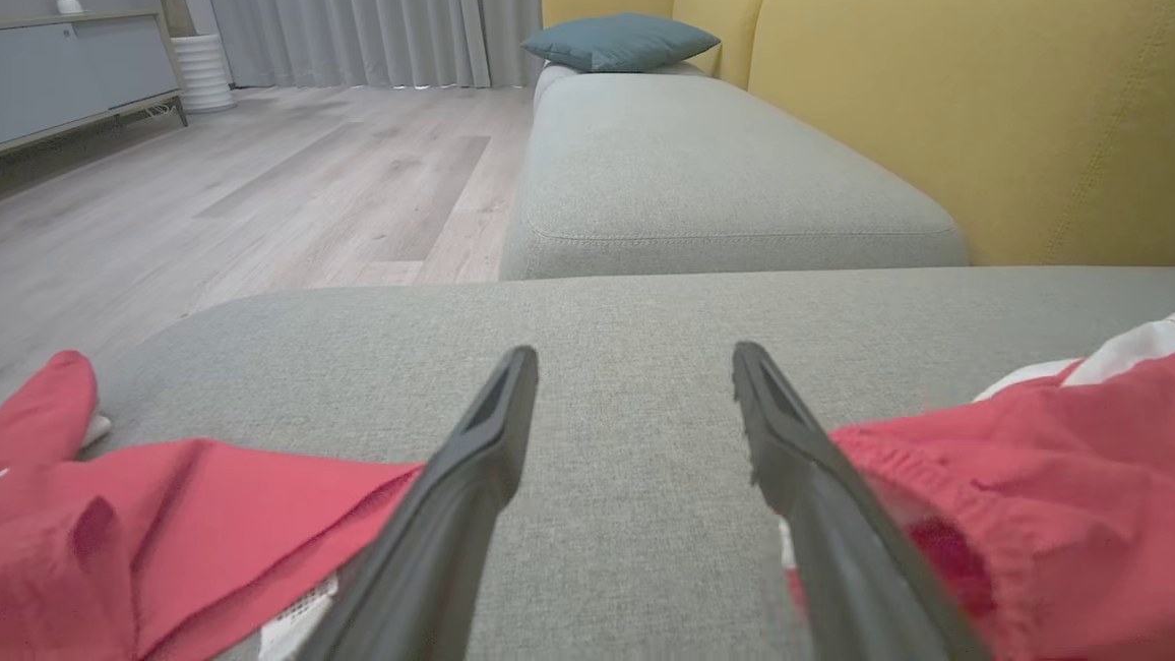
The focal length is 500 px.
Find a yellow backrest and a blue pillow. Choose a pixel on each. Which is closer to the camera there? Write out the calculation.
Yellow backrest: pixel (1041, 64), depth: about 53.2 cm
Blue pillow: pixel (629, 42), depth: about 147.7 cm
Depths: 53.2 < 147.7
Answer: yellow backrest
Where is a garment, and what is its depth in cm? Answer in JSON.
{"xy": [160, 542], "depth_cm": 17.5}
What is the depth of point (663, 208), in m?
0.558
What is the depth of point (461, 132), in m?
2.242
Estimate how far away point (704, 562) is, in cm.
17.6
